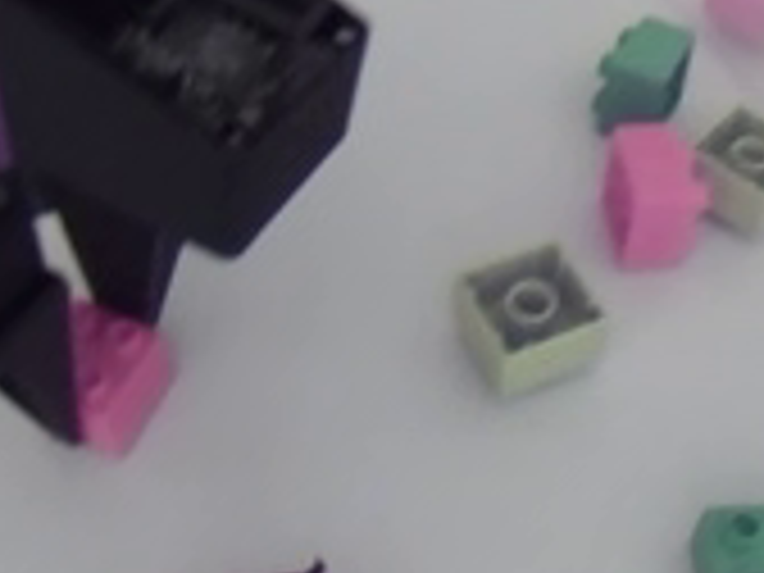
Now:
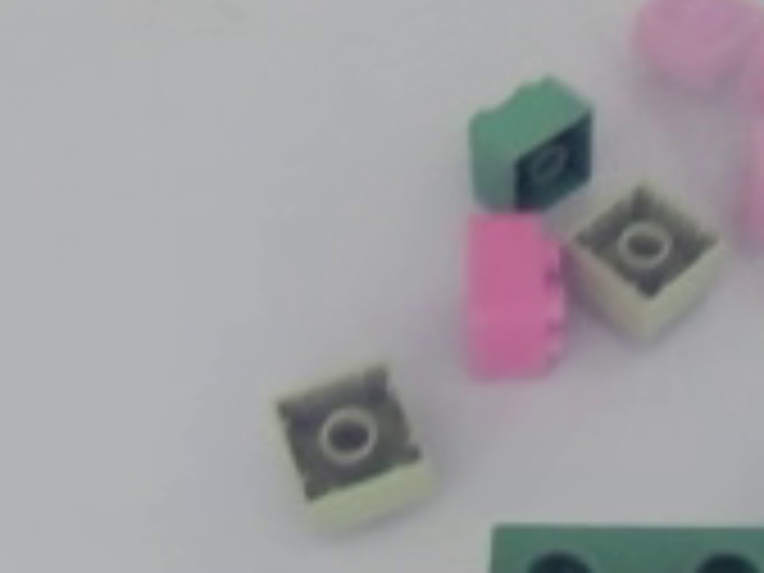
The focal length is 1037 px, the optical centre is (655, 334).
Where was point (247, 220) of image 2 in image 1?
[380, 140]
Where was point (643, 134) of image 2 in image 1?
[719, 76]
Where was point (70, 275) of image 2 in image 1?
hidden
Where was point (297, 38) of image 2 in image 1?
out of view
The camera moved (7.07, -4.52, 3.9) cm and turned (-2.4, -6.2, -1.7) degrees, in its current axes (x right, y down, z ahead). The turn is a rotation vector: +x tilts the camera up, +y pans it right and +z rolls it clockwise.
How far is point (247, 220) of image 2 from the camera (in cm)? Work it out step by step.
In image 1: (380, 140)
Lens distortion: too large to triangulate
Estimated depth ≈ 29.5 cm
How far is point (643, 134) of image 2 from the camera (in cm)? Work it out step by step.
In image 1: (719, 76)
Lens distortion: small
Without the rotation = (719, 76) rotated by (2.4, 6.2, 1.7) degrees = (843, 29)
Parallax in x = 843 − 643 = 200 px
Pixels from centre = 843 − 655 = 188 px
Depth = (focal length × move right − pixels from centre × move ahead) / parallax = (1037 × 7.07 − 188 × 3.9) / 200 = (7331.59 − 733.2) / 200 = 6598.39 / 200 = 33.0 cm
